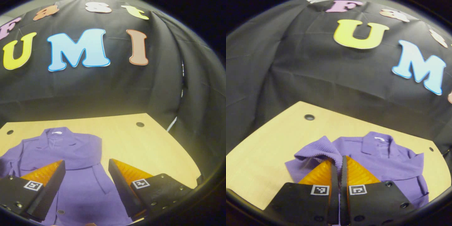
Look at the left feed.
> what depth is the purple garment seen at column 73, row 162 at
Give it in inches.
It's 11.6 inches away.
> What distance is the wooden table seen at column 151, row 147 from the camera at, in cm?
About 43.7 centimeters.
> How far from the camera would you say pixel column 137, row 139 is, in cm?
48.8 centimeters.
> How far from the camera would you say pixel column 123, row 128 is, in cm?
56.6 centimeters from the camera.
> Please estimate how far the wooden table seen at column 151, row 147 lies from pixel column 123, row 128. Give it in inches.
7.9 inches or so.
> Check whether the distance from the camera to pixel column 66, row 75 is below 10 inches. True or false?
False.
